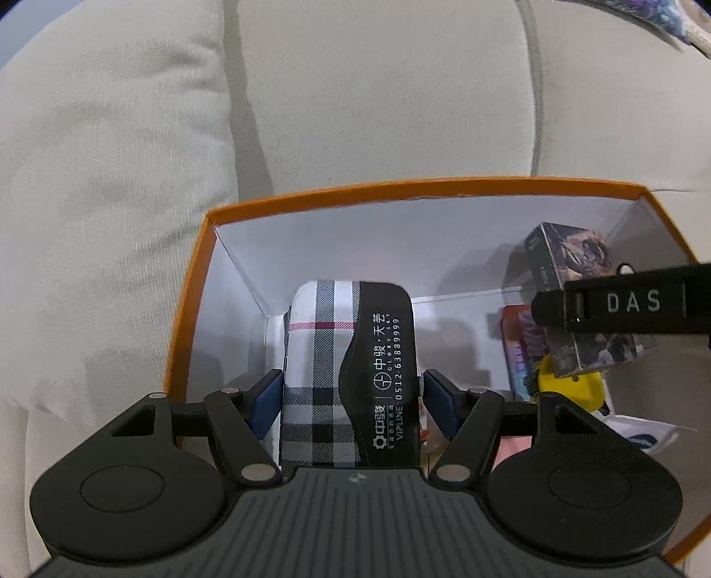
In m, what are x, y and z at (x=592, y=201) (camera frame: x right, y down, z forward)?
(0.152, -0.064, 0.171)

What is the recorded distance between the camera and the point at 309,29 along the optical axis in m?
0.245

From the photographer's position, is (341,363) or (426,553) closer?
(426,553)

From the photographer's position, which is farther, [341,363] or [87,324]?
[87,324]

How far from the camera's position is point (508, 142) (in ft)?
1.011

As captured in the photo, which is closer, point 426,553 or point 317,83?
point 426,553

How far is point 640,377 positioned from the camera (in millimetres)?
173

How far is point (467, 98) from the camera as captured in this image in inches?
11.03

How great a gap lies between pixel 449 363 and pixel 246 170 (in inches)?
11.96

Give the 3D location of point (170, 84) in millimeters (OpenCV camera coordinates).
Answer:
(-146, -165, 184)

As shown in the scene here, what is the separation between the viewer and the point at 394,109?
0.293 metres

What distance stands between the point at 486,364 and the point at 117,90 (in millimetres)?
348

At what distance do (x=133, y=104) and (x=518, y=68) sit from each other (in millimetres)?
358

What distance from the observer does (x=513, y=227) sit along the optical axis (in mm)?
195

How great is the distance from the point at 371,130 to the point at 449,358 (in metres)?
0.235

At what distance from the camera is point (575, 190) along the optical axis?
16.6 cm

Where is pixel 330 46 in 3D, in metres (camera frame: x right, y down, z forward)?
(-0.029, -0.248, 0.256)

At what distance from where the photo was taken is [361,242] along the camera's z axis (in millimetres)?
204

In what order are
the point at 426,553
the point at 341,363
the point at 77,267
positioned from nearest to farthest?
the point at 426,553
the point at 341,363
the point at 77,267

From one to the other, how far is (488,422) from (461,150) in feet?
1.030

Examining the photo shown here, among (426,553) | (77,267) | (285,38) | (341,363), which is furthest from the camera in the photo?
(285,38)

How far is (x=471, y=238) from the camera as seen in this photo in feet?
0.668

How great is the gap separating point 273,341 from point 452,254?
5.75 inches
